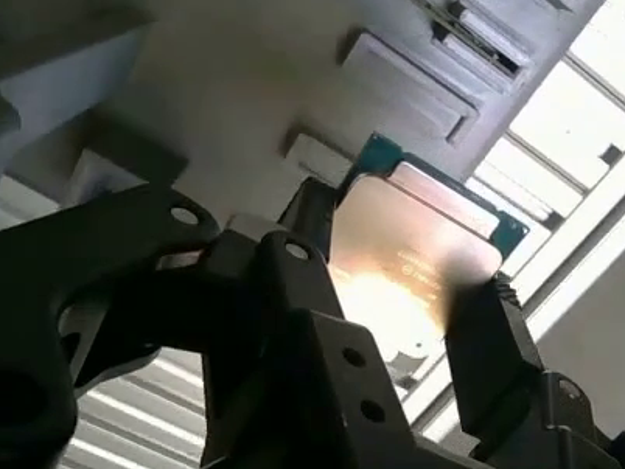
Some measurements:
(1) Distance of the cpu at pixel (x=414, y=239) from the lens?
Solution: 5.4 in
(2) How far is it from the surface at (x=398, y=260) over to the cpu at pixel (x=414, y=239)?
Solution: 0.2 in
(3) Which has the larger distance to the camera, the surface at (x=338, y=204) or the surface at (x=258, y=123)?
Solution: The surface at (x=258, y=123)
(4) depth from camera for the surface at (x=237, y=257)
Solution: 4.4 in
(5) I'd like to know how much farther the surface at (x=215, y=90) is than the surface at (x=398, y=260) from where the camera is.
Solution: 5.1 in
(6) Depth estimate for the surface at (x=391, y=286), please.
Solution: 5.5 in
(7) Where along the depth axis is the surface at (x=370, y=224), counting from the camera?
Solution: 5.3 in
